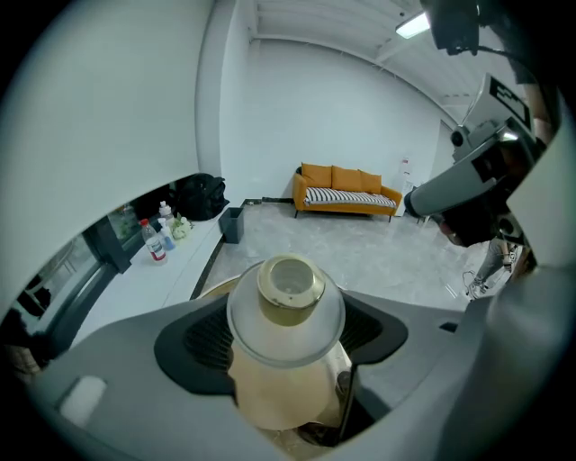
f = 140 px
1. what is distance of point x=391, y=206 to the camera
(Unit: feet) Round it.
~6 feet.
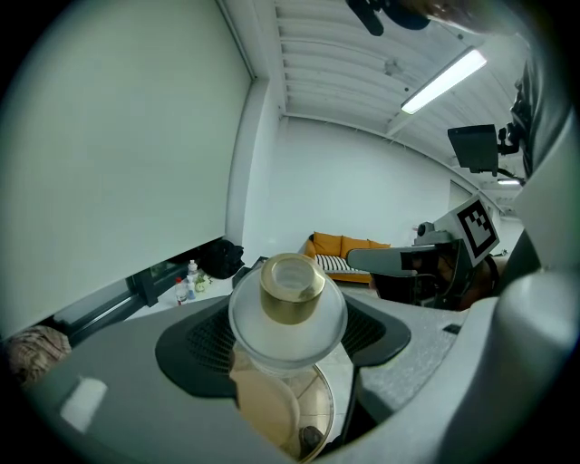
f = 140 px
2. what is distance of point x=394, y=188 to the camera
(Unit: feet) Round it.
~7 feet.
